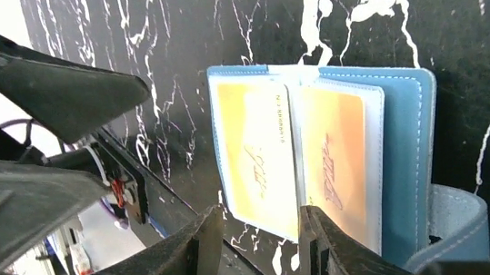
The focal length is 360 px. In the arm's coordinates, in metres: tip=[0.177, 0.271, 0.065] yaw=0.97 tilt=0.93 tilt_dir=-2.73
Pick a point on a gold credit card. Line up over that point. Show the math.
Gold credit card: at (255, 125)
Spot straight below the gripper: (314, 185)
Gap right in the picture ≈ -0.045 m
Gap up in the picture ≈ 0.018 m
Picture right, in the arm's axes = (cos(yaw), sin(yaw)) = (cos(0.97), sin(0.97)) = (0.565, 0.825)
Picture up, in the arm's axes = (-sin(yaw), cos(yaw)) = (-0.825, 0.565)
Move = gap right × picture right + gap up × picture up = -0.045 × (0.565, 0.825) + 0.018 × (-0.825, 0.565) = (-0.040, -0.027) m
Target = tip + move = (0.177, 0.271) + (-0.040, -0.027) = (0.137, 0.244) m
Length of the move = √((-0.040)² + (-0.027)²) = 0.048 m
Lined up to begin with (within 0.02 m)? 0.048 ≥ 0.02, so no
